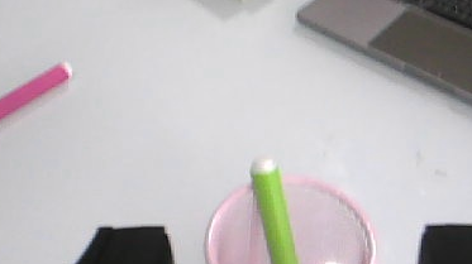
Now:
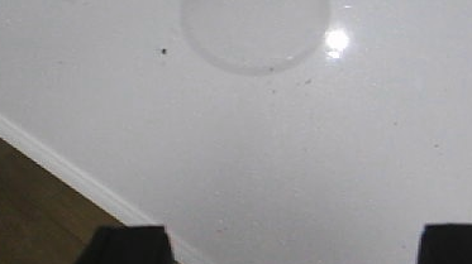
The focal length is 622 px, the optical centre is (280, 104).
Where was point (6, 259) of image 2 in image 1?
out of view
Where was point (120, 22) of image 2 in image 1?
out of view
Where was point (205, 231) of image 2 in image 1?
out of view
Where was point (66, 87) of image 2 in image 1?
out of view
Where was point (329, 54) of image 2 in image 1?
out of view
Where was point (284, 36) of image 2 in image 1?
out of view
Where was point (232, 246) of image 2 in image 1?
out of view
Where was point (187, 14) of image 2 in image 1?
out of view
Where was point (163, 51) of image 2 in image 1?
out of view
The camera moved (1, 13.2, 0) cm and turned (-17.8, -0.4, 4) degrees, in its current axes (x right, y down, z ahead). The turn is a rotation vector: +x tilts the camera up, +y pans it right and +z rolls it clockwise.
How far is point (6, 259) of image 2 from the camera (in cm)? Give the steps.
Same point in image 1: out of view, so can't triangulate
Depth by eye ≈ 108.4 cm
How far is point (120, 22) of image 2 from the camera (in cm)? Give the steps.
Same point in image 1: out of view, so can't triangulate
Depth by eye ≈ 38.0 cm
